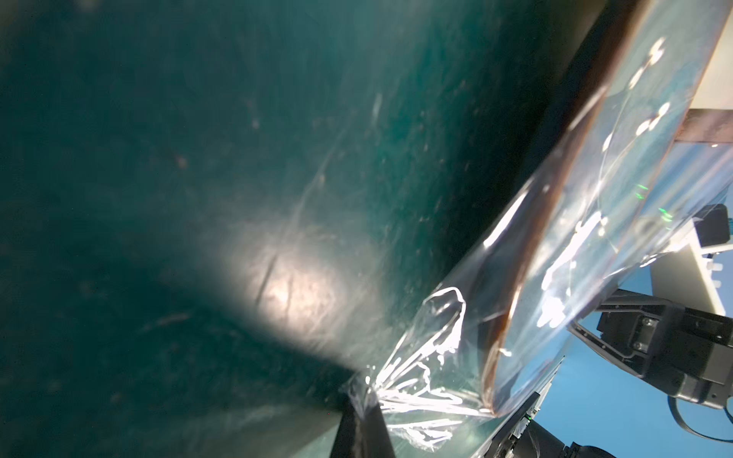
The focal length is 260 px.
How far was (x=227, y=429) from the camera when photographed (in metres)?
0.066

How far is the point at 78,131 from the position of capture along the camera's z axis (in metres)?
0.033

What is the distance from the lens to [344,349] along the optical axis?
0.084 metres

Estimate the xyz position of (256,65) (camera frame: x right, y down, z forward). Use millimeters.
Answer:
(-17, -26, 41)

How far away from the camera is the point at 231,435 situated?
0.221ft

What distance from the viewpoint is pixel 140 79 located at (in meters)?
0.034

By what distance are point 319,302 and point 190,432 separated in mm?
40

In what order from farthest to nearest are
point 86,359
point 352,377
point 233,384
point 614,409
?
point 614,409, point 352,377, point 233,384, point 86,359

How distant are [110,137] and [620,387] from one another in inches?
32.62

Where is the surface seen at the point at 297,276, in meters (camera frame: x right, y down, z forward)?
(-0.016, 0.009, 0.061)

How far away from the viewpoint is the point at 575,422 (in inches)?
23.41

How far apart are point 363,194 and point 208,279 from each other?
0.037 meters

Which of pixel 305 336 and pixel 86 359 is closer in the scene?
pixel 86 359

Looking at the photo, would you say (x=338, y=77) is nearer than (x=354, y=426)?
Yes

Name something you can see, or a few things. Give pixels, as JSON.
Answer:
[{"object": "plate", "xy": [633, 118]}]

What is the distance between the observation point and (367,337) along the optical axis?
89 mm

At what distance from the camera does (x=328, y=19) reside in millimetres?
44

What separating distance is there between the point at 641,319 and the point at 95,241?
341mm
